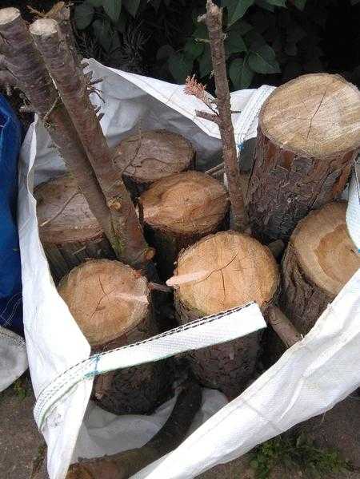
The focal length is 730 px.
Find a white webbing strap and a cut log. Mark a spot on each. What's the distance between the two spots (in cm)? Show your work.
White webbing strap: pixel (154, 350), depth ≈ 126.9 cm
Cut log: pixel (218, 291), depth ≈ 139.4 cm
Difference in the image plane ≈ 15.3 cm
Depth difference = 139.4 − 126.9 = 12.5 cm
Straight-line distance = √(difference in the image plane² + depth difference²) = √(15.3² + 12.5²) = 19.8 cm
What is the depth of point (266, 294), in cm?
139.0
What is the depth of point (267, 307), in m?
1.39
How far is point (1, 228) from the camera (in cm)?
153.2
